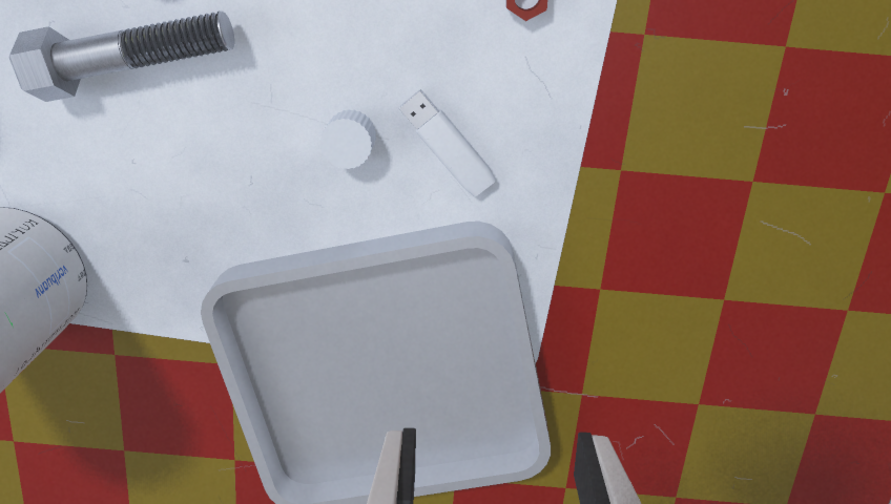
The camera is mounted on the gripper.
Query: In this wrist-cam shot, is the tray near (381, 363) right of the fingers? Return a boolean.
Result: false
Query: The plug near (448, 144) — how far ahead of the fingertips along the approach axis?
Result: approx. 22.1 cm
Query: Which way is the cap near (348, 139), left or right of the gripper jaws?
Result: left
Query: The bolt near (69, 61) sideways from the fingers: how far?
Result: left: 15.9 cm
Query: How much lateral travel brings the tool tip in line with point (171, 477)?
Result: left: 15.5 cm
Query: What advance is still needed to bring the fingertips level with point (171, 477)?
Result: approx. 23.3 cm
